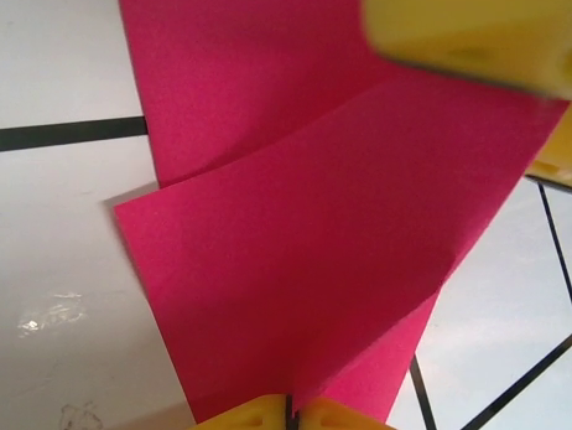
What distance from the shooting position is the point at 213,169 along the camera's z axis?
0.104 meters

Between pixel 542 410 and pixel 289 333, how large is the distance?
0.393 feet

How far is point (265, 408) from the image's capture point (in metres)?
0.083

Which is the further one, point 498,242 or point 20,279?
point 498,242

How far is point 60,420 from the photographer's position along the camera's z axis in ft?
0.263

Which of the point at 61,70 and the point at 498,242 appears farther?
the point at 498,242

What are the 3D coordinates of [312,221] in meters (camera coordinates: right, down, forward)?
(0.006, 0.001, 0.103)

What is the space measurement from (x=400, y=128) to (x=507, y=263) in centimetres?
10.1

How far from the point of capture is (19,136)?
0.282ft

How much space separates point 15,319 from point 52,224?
0.017 meters

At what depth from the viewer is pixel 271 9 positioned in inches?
4.44

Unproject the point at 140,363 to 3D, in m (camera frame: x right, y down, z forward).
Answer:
(-0.027, 0.028, 0.090)

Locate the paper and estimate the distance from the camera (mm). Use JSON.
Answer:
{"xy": [312, 227], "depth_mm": 103}

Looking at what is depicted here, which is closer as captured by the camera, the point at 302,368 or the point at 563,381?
the point at 302,368

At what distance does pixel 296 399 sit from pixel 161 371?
0.087 feet

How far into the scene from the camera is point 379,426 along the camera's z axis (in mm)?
76

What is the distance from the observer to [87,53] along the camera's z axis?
0.317 feet

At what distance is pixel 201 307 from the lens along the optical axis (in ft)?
0.315
